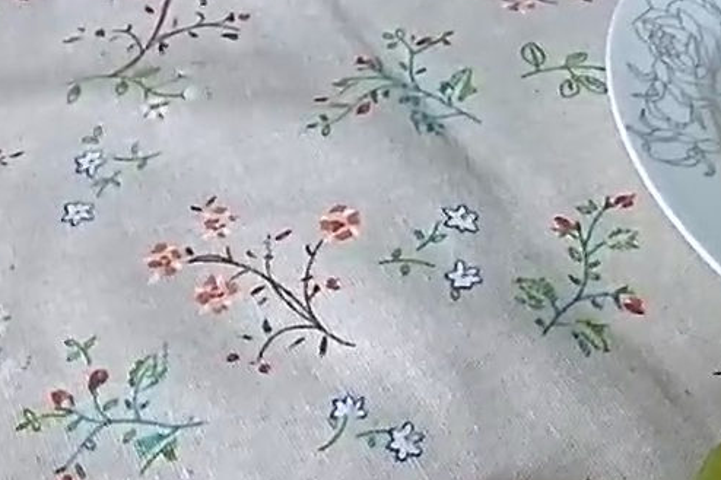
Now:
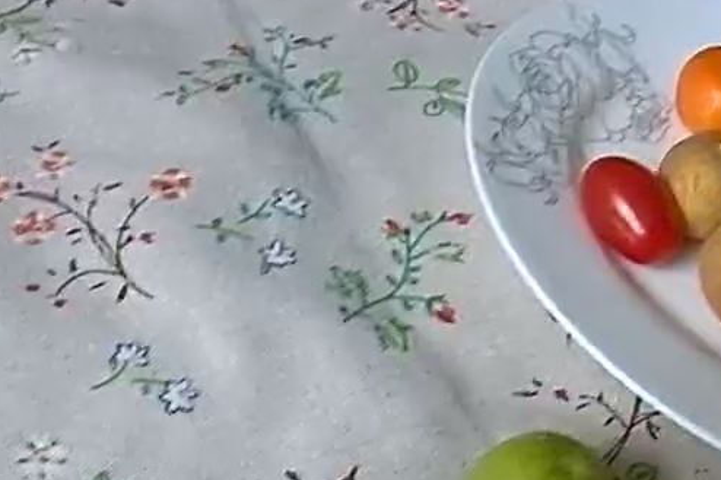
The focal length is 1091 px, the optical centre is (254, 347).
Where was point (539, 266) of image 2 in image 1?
[716, 245]
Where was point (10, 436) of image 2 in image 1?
out of view
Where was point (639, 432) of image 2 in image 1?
out of view
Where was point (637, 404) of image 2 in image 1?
out of view
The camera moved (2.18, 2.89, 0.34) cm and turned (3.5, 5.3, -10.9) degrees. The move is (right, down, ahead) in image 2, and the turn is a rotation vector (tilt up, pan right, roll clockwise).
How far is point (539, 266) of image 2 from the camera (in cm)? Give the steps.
Same point in image 1: (716, 245)
Lens distortion: too large to triangulate
Depth by eye: about 24.8 cm
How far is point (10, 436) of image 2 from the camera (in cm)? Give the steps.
Same point in image 1: out of view, so can't triangulate
Depth by eye: about 22.7 cm
